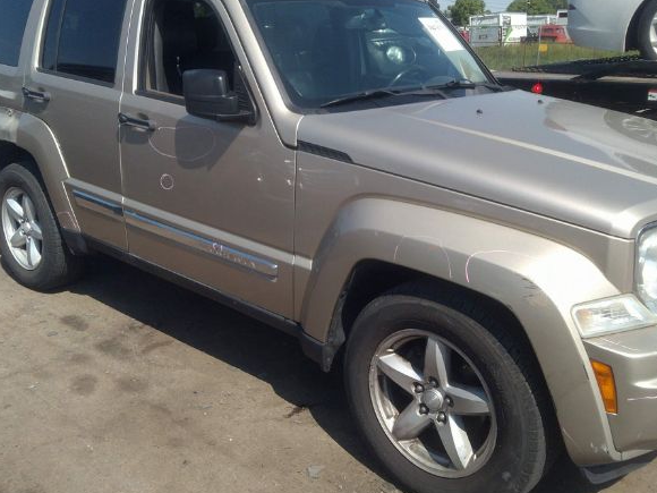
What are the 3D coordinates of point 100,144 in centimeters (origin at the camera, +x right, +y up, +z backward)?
(-124, 55, -425)

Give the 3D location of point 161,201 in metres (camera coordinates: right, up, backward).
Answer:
(-0.84, 0.23, -3.97)

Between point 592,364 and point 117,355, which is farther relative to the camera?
point 117,355

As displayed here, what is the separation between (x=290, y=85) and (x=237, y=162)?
0.42 meters

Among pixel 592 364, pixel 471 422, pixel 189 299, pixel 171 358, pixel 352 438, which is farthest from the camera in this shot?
pixel 189 299

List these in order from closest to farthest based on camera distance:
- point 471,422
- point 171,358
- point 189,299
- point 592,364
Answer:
point 592,364 < point 471,422 < point 171,358 < point 189,299

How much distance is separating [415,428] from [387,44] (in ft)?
6.51

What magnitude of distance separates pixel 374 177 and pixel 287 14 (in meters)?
1.17

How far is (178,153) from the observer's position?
3.80m

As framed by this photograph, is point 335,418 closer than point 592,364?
No

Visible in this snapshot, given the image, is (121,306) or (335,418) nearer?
(335,418)

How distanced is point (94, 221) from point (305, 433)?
1793 millimetres

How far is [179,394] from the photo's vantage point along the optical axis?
396cm

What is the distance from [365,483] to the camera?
3.27m

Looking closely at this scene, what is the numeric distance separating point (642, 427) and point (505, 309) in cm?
56

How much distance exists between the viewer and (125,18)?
412 centimetres

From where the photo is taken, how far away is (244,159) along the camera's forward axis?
3490 mm

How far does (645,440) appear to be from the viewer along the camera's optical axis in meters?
2.56

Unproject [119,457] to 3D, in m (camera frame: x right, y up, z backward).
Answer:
(-0.89, -0.90, -3.42)

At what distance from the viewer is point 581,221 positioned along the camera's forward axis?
257 cm

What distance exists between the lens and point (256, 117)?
11.2 feet

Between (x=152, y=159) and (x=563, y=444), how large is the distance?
7.70 ft

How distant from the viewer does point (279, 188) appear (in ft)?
11.1
